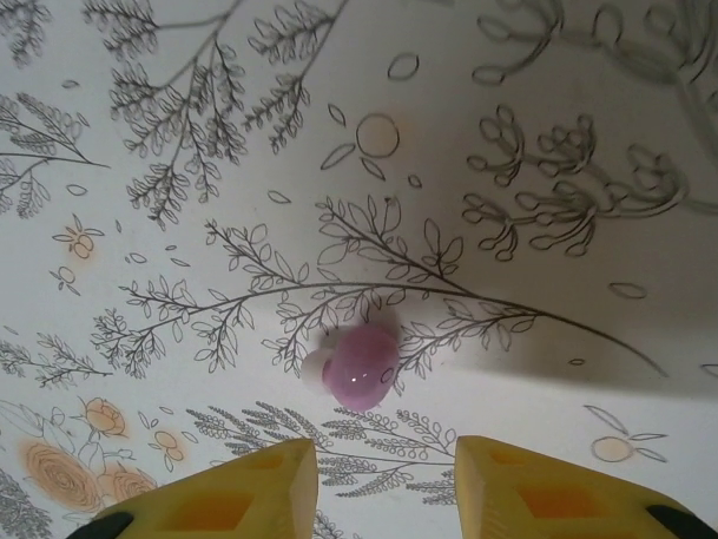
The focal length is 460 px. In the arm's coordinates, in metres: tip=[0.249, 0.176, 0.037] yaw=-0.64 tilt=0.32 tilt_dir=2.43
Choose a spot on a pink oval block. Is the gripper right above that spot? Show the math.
Pink oval block: pixel (360, 370)
Spot straight below the gripper: (418, 382)
Error right in the picture ≈ -0.011 m
Error up in the picture ≈ 0.009 m
Picture right, in the arm's axes = (cos(yaw), sin(yaw)) = (cos(-0.64), sin(-0.64)) = (0.802, -0.597)
Picture up, in the arm's axes = (-sin(yaw), cos(yaw)) = (0.597, 0.802)
Move = error right × picture right + error up × picture up = -0.011 × (0.802, -0.597) + 0.009 × (0.597, 0.802) = (-0.003, 0.014) m
Goal = tip + move = (0.249, 0.176) + (-0.003, 0.014) = (0.246, 0.190) m
Length of the move = √((-0.003)² + 0.014²) = 0.014 m
Lined up (within 0.02 m)? 0.014 < 0.02, so yes
